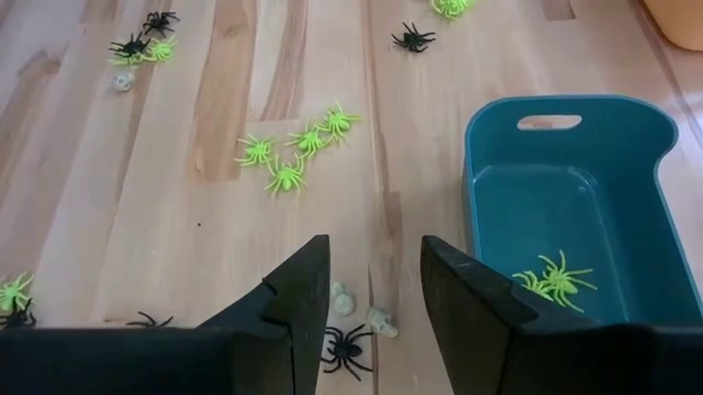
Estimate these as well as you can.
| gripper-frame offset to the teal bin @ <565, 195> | 12.2 cm right; 2.2 cm down; 10.9 cm forward |
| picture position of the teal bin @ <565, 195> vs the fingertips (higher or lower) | higher |
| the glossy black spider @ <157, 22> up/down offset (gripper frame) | 9.0 cm up |
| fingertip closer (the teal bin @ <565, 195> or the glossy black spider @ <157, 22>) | teal bin |
